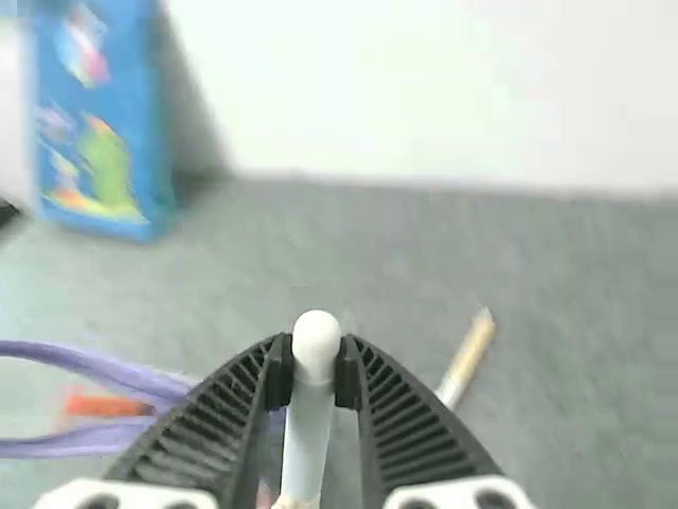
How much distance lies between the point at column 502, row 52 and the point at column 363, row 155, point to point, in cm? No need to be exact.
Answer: 19
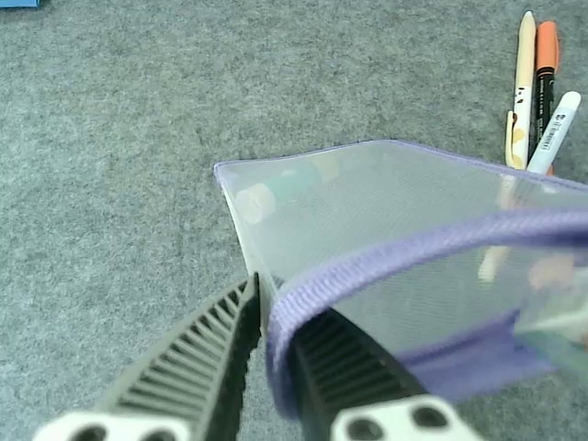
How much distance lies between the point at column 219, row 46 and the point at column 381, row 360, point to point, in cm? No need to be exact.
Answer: 30
